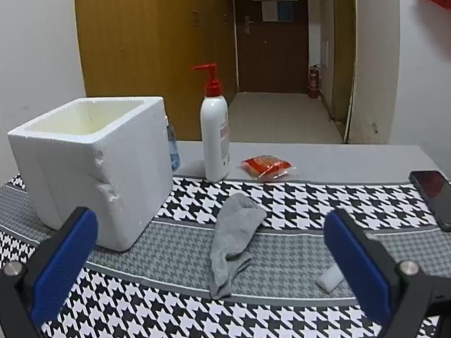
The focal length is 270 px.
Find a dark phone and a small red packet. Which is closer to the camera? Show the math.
Dark phone: at (441, 188), depth ≈ 34.1 cm
Small red packet: at (265, 168), depth ≈ 46.4 cm
Depths: 34.1 < 46.4
Closer: dark phone
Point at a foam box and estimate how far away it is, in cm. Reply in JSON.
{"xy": [98, 154], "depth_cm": 26.9}
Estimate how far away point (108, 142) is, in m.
0.281
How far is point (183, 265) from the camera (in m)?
0.301
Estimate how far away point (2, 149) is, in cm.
105.6
